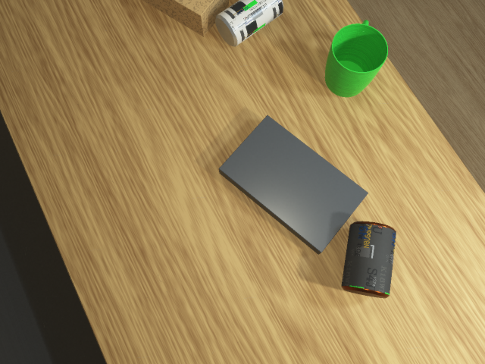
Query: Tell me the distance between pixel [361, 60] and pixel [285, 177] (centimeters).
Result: 28.1 cm.
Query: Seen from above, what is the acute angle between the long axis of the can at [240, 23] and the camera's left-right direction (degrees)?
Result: 39 deg.
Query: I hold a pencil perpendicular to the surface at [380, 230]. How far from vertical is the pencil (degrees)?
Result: 4 deg.
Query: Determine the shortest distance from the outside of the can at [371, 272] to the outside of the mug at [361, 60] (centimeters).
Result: 24.1 cm.
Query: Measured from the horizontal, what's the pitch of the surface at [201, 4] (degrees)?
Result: 0 deg.
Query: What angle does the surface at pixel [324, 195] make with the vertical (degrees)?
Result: 90 deg.
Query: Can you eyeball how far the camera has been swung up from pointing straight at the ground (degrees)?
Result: 16 deg.
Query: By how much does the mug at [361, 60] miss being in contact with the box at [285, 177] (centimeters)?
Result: 12.2 cm.
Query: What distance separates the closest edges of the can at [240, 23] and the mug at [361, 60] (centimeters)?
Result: 12.9 cm.
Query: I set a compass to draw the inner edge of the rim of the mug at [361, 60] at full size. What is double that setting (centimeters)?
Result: 9.2 cm.
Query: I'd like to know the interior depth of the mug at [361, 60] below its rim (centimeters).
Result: 10.1 cm.
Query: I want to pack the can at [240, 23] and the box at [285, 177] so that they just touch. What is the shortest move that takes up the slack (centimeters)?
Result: 15.5 cm.
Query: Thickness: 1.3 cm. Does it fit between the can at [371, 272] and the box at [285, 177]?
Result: No.
